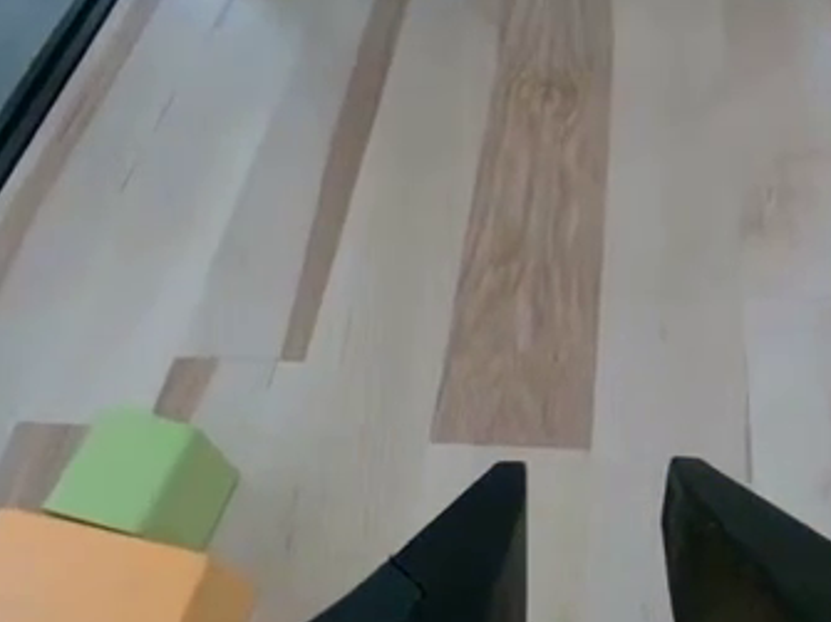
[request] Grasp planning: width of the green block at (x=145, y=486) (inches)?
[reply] 1.6
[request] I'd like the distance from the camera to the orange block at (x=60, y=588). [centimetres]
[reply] 18.7
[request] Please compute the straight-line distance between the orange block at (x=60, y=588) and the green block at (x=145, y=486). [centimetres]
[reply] 2.9
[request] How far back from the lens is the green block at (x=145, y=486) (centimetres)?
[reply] 19.9
